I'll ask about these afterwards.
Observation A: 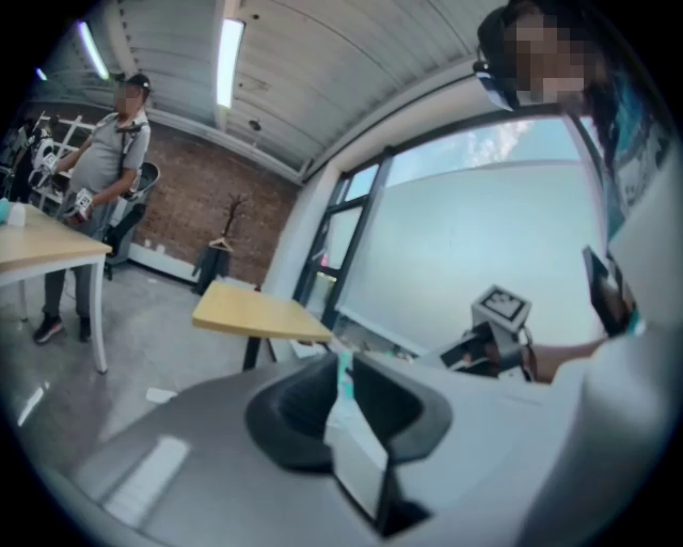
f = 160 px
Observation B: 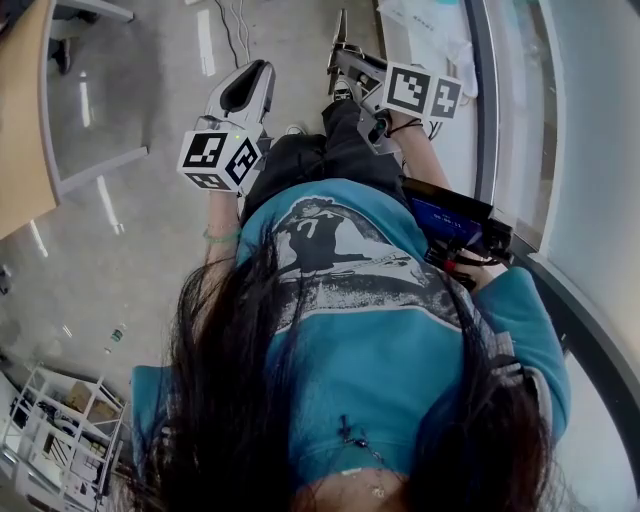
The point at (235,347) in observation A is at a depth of 1.5 metres.
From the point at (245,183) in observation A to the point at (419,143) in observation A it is 2.7 metres.
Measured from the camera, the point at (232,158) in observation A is 2.1 metres away.
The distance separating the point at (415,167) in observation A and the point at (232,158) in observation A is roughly 2.9 metres.
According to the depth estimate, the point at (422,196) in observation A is 1.3 metres from the camera.
